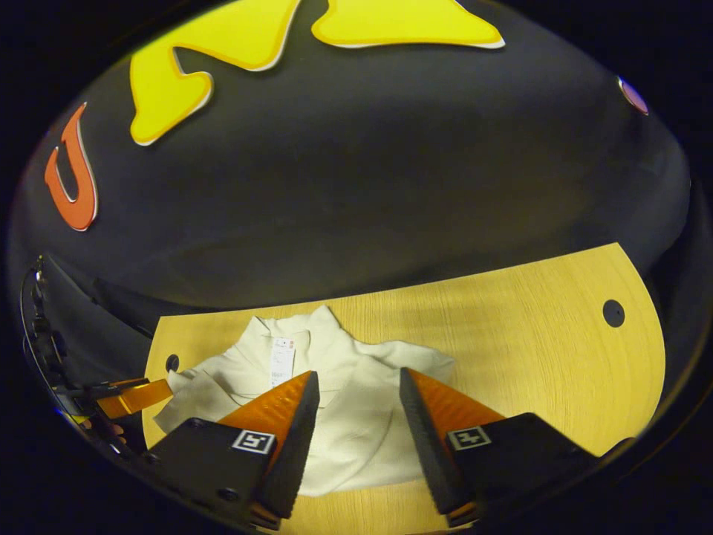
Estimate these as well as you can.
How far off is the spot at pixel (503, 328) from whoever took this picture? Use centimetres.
About 27.0 centimetres.

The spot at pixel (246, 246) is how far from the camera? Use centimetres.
About 31.5 centimetres.

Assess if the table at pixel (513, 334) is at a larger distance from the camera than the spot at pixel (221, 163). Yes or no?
Yes.

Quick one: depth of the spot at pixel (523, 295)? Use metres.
About 0.291 metres.

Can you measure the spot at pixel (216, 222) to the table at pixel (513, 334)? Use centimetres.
About 43.2 centimetres.

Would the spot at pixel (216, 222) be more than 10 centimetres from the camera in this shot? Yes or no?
Yes.

